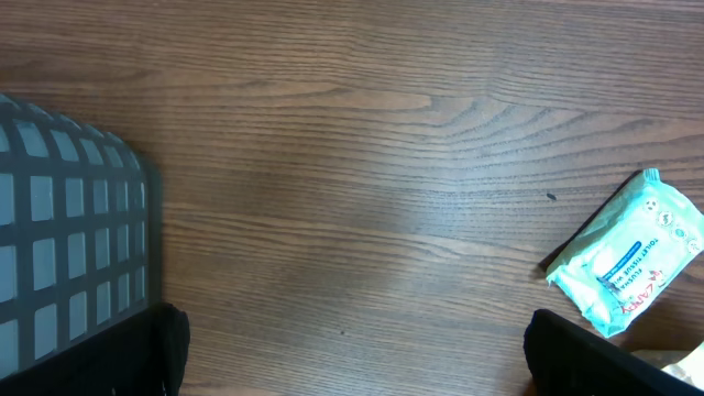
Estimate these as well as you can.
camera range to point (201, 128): 32.9 centimetres
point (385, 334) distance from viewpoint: 32.1 centimetres
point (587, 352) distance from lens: 7.1 centimetres
